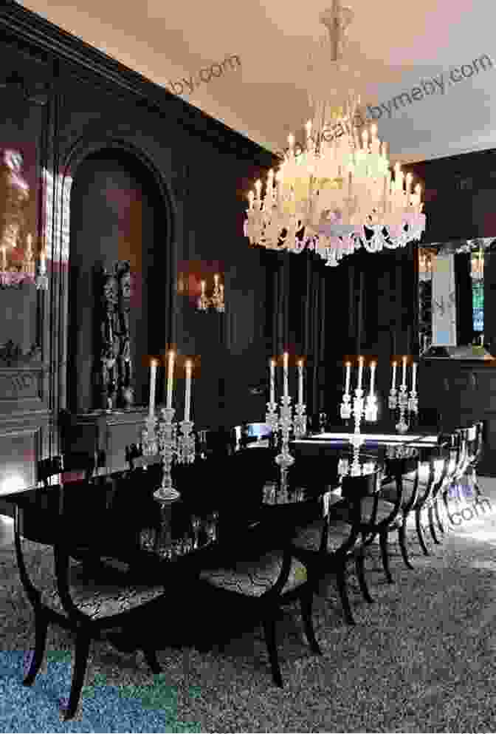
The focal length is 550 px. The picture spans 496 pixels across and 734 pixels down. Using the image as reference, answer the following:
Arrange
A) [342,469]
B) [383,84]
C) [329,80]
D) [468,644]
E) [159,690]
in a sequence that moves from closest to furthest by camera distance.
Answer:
1. [159,690]
2. [468,644]
3. [342,469]
4. [329,80]
5. [383,84]

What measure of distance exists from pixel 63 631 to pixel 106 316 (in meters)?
2.95

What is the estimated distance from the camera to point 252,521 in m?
2.14

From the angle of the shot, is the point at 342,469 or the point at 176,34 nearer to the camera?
the point at 342,469

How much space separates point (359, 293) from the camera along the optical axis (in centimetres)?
777

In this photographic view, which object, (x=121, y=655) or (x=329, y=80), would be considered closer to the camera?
(x=121, y=655)

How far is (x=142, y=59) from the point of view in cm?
527

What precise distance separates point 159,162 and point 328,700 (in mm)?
5007

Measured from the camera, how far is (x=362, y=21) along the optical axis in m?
4.58

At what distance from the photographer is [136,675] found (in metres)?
2.24

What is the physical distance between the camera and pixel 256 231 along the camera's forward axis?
15.1ft

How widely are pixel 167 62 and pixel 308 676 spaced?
17.7 ft

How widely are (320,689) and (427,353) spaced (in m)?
5.70

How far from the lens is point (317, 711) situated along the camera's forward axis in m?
2.02

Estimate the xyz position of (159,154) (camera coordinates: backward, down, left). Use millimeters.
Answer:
(-5602, -2162, 908)

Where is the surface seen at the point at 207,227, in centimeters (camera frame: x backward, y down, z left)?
(-628, -160, 47)

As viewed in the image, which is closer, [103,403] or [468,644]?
[468,644]

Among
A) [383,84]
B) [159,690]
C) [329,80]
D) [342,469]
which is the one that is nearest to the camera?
[159,690]

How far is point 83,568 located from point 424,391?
18.6 ft

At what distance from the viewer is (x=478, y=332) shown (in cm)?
696

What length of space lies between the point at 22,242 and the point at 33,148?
31.1 inches

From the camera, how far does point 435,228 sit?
727cm

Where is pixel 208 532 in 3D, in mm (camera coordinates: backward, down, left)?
(-2061, 621, 148)
